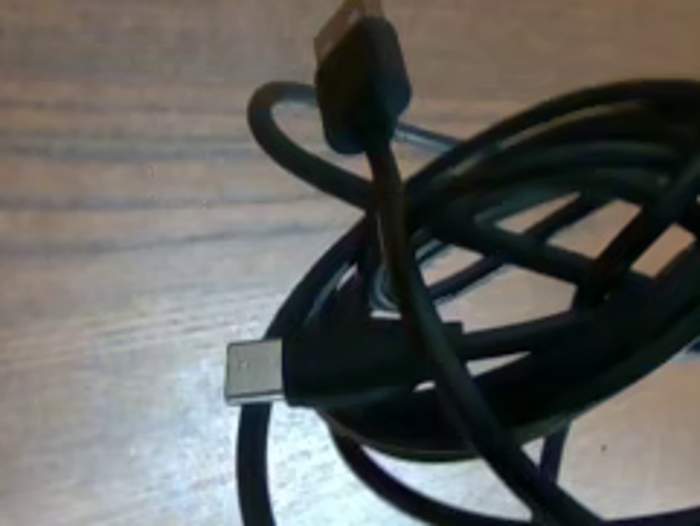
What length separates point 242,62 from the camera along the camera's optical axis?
23.4cm

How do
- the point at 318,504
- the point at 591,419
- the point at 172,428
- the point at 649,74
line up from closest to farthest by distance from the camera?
the point at 172,428 < the point at 318,504 < the point at 649,74 < the point at 591,419

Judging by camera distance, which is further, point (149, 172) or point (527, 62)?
point (527, 62)

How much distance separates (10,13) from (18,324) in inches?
2.58

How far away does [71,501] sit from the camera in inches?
9.12

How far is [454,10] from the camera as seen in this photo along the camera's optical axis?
27.3 centimetres

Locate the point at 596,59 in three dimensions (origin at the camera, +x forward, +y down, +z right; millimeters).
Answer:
(320, -68, 83)

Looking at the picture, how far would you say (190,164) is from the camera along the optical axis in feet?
0.760

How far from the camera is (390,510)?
30.9 centimetres

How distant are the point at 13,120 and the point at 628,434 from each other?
11.39 inches

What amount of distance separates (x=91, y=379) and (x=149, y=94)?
68 mm

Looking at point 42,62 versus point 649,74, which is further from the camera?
point 649,74

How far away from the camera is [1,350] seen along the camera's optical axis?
0.696 feet

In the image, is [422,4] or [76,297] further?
[422,4]

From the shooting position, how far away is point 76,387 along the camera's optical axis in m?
0.226

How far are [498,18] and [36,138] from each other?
143 mm

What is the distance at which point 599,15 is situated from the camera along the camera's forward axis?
315 millimetres

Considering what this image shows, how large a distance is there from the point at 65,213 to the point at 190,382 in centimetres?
5.6

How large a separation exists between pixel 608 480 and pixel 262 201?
0.227 metres

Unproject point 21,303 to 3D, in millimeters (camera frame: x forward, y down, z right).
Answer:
(213, 9, -72)

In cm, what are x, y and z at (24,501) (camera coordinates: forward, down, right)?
(22.4, 5.7, -7.7)

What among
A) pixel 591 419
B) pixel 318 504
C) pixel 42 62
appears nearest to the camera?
pixel 42 62

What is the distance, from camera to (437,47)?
0.273 m
